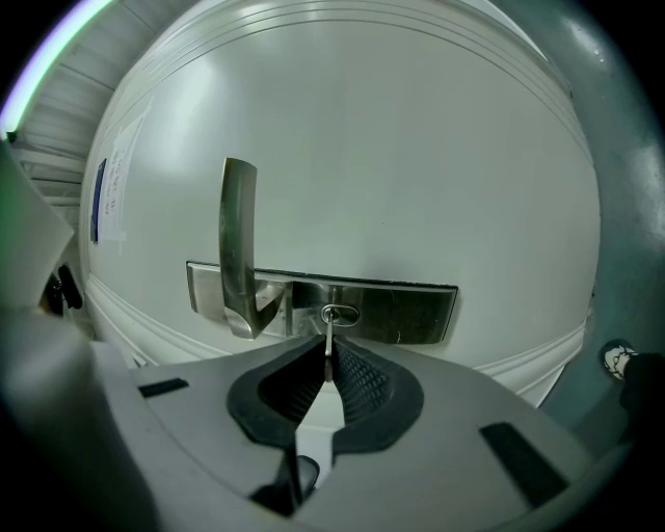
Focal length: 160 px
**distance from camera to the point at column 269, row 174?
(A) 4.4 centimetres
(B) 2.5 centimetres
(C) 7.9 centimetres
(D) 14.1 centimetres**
D

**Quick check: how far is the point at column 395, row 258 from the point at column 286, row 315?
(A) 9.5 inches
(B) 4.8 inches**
B

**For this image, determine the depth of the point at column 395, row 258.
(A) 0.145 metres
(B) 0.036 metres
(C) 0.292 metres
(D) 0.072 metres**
A

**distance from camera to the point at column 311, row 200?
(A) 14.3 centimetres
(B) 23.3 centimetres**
A

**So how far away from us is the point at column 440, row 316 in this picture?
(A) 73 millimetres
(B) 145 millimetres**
B

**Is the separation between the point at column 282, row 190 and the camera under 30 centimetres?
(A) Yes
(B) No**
A

